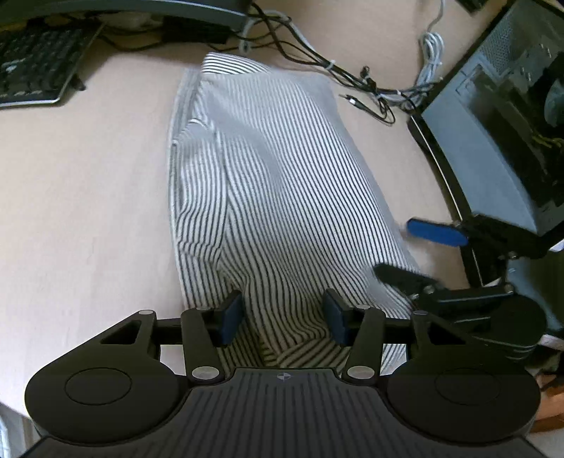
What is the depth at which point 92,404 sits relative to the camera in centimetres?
4.1

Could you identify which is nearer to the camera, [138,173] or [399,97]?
[138,173]

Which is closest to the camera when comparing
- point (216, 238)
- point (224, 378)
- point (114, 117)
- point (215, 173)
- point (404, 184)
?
point (224, 378)

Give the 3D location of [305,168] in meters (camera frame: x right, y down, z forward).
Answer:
(0.019, -0.053, 0.207)

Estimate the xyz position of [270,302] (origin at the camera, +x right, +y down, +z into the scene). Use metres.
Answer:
(-0.005, 0.036, 0.141)

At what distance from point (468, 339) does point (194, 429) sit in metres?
0.082

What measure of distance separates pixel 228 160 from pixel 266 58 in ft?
1.015

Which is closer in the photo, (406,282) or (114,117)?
(406,282)

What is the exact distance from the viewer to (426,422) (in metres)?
0.039

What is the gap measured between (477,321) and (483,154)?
295mm

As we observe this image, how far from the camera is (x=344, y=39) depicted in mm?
385

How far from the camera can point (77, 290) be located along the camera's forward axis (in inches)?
5.33

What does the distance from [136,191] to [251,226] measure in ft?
0.336

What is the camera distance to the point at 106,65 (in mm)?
236

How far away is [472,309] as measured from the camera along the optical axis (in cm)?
13.2

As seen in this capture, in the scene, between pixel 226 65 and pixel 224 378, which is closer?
pixel 224 378

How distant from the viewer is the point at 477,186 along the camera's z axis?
300 mm

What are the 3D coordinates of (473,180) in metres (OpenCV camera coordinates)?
(0.283, -0.080, 0.308)

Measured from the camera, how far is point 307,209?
0.628 ft

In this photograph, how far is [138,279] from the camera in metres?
0.157

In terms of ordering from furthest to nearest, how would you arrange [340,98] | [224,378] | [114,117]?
[340,98] → [114,117] → [224,378]

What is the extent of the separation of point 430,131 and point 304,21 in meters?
0.303

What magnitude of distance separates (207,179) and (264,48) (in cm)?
36.4
